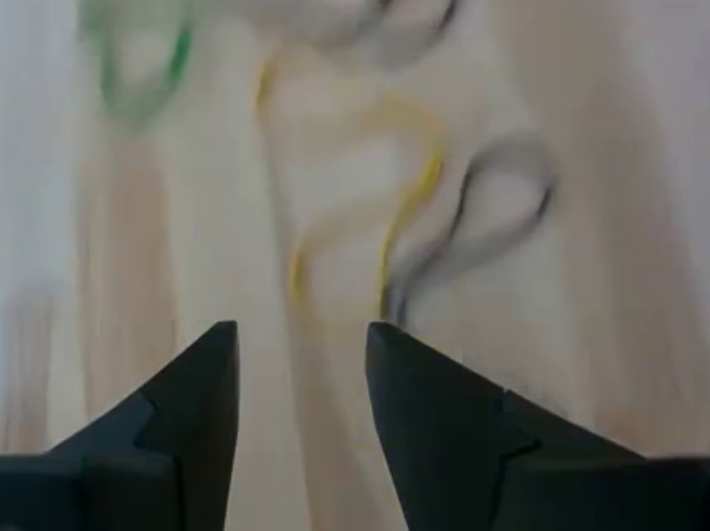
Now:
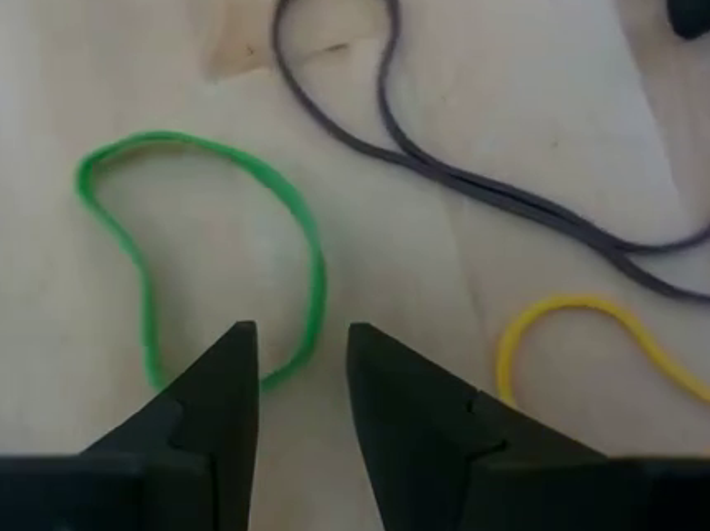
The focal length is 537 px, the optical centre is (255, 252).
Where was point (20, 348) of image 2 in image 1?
[44, 101]
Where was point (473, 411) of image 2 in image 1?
on the gripper
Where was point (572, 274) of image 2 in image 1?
[295, 51]
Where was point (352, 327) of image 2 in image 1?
on the gripper
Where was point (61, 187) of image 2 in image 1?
[71, 25]
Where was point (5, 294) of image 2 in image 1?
[41, 77]
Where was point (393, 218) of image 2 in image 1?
[215, 29]
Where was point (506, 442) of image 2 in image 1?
on the gripper
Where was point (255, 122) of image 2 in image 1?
out of view
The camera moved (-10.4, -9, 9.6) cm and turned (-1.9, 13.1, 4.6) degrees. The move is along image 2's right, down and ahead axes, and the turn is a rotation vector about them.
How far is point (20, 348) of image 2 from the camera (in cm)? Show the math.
In image 1: (44, 101)
Lens distortion: small
Corrected for the turn = (44, 101) rotated by (1.9, -13.1, -4.6) degrees = (-133, 85)
Parallax in y = 85 - 348 = -263 px
Pixels from centre = 85 - 252 = -167 px
Depth = (focal length × move down - pixels from centre × move ahead) / parallax = (537 × (-9) - (-167) × 9.6) / (-263) = (-4833 - (-1603.2)) / (-263) = -3229.8 / (-263) = 12.3 cm
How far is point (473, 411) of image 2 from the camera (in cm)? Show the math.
In image 1: it moves with the camera, so can't triangulate
Depth by eye ≈ 6.8 cm
